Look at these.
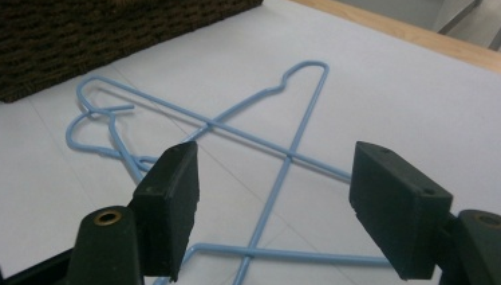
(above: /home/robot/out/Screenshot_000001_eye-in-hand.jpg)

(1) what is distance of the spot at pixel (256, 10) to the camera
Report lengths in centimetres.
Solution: The spot at pixel (256, 10) sits about 45 centimeters away.
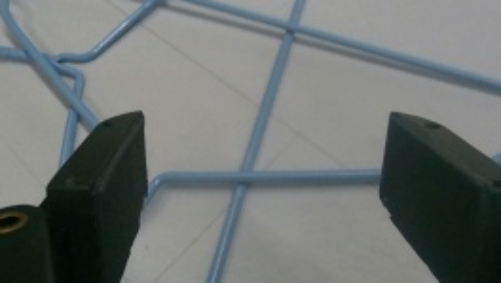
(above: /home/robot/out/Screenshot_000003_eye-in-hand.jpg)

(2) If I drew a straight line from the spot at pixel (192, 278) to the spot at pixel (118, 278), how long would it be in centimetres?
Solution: I get 8 centimeters.
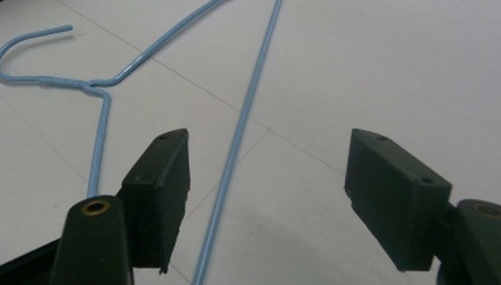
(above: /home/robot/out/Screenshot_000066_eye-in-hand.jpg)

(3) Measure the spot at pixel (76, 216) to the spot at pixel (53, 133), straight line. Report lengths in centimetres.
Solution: Roughly 16 centimeters.
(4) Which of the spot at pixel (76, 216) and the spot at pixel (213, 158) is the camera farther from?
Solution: The spot at pixel (213, 158) lies farther out.
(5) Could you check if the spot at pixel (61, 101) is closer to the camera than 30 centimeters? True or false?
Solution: true
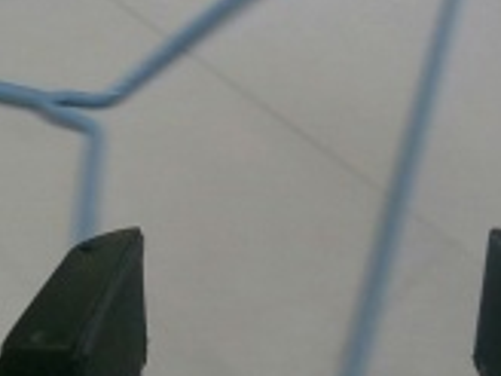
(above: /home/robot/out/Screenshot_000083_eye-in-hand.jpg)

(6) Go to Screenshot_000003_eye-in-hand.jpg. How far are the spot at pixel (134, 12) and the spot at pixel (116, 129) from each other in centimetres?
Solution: Close to 16 centimeters.
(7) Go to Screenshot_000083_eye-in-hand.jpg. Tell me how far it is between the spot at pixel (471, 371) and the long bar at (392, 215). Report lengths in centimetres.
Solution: It comes to 5 centimeters.
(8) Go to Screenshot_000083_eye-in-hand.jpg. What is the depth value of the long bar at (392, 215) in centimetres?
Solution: It's about 19 centimeters away.
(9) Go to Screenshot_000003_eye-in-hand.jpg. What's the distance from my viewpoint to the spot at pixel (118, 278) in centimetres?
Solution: Maybe 8 centimeters.
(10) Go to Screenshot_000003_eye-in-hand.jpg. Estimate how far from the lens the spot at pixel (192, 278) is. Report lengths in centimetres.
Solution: 15 centimeters.
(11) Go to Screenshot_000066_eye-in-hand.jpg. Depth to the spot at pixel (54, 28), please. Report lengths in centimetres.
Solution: The camera is 24 centimeters from the spot at pixel (54, 28).
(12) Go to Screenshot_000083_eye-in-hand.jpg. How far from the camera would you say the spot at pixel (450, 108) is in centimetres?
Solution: I'd estimate 22 centimeters.
